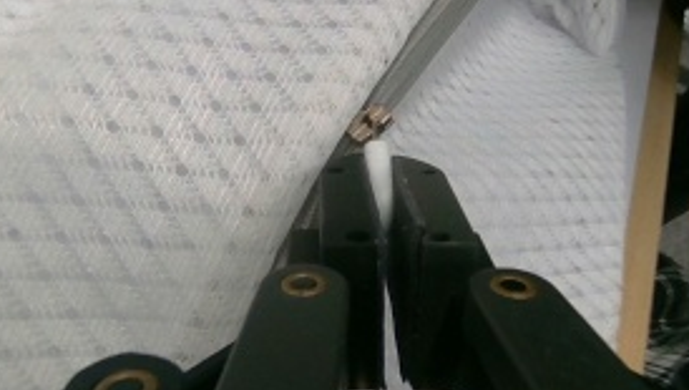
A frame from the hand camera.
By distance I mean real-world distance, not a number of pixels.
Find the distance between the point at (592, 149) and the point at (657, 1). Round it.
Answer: 5 inches
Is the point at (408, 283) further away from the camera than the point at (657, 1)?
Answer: nope
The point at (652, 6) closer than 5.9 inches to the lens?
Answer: nope
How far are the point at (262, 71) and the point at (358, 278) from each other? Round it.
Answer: 3 inches
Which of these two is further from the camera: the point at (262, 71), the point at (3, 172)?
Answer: the point at (262, 71)
